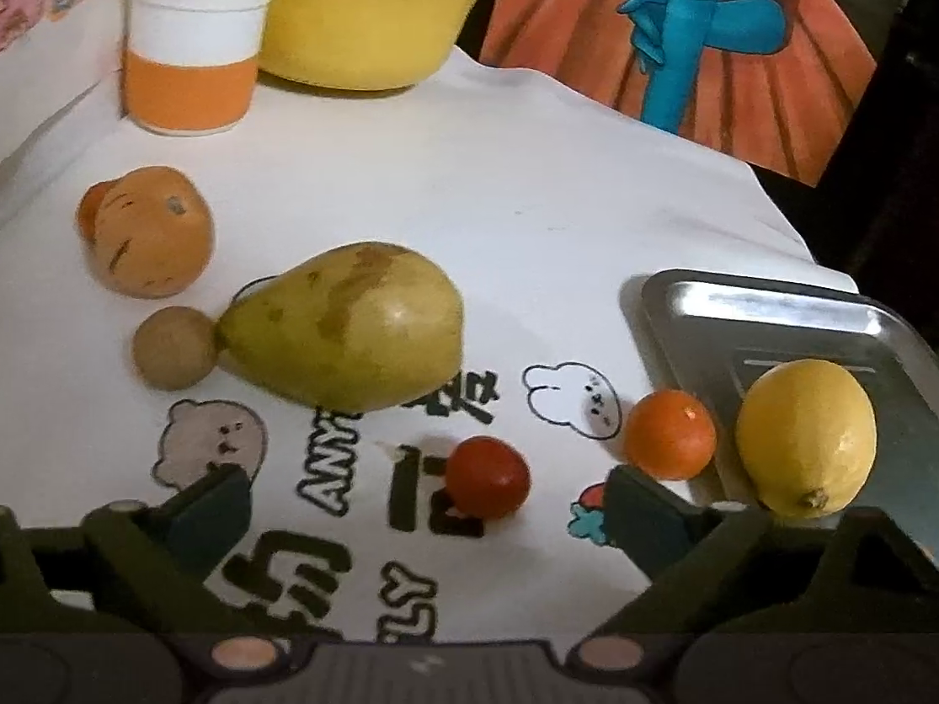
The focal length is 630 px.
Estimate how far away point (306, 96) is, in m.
0.40
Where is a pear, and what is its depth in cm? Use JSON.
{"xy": [352, 322], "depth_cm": 16.9}
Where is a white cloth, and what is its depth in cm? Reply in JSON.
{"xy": [508, 175], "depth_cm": 37.2}
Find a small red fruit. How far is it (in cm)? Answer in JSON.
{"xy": [487, 477], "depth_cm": 17.0}
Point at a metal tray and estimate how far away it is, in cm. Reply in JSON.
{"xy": [835, 318], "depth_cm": 30.8}
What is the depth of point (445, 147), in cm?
38.3
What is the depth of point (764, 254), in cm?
37.4
